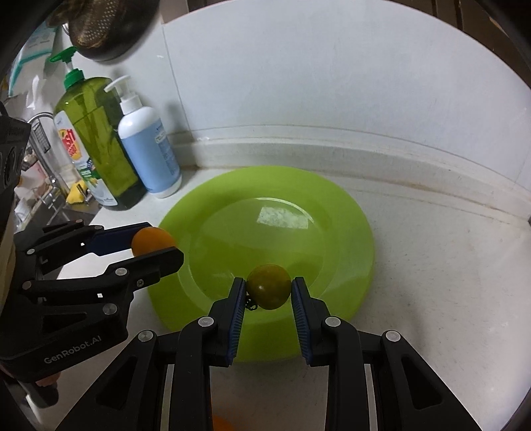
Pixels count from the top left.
Input: If the arm picks up the dark green round fruit at [268, 281] and sets it down on the orange at [148, 240], is its sideways motion in the image leftward?
A. yes B. no
Output: A
Input: If a cloth is pulled across the picture starting from the left edge, which gets covered first: the orange at [148, 240] or the dark green round fruit at [268, 281]?
A. the orange B. the dark green round fruit
Output: A
